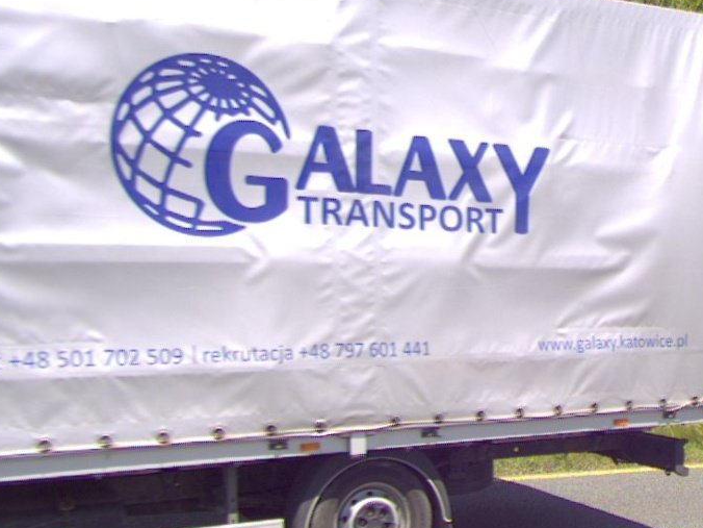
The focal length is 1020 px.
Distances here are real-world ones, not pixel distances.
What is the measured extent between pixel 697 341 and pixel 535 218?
135 centimetres

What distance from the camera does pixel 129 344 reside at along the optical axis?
4.92m

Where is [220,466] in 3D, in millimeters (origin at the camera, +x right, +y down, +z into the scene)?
(-609, 941, 5139)

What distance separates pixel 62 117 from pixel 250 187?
2.81 ft

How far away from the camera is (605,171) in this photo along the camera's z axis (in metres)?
5.88

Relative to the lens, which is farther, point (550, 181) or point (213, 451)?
point (550, 181)

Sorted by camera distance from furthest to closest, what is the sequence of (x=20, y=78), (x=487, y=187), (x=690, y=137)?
(x=690, y=137) > (x=487, y=187) > (x=20, y=78)

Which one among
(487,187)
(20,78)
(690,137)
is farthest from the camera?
(690,137)

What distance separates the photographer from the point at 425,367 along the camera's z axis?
5481 millimetres

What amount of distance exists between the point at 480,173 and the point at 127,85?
1.83 meters

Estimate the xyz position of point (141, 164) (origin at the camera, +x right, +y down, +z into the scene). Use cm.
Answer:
(-92, -43, 496)

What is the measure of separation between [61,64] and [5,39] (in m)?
0.24

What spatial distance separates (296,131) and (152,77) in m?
0.71

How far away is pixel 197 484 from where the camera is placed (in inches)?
223

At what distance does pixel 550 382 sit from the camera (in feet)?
18.7

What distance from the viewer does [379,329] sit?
17.8 feet

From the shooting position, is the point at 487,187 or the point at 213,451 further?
the point at 487,187

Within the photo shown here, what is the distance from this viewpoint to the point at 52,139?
194 inches

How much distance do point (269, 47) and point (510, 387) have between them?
2.12 meters

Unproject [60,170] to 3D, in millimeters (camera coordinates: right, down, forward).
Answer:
(-1272, -396, 5006)

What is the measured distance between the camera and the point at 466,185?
557cm

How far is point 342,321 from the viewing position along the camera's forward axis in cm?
534
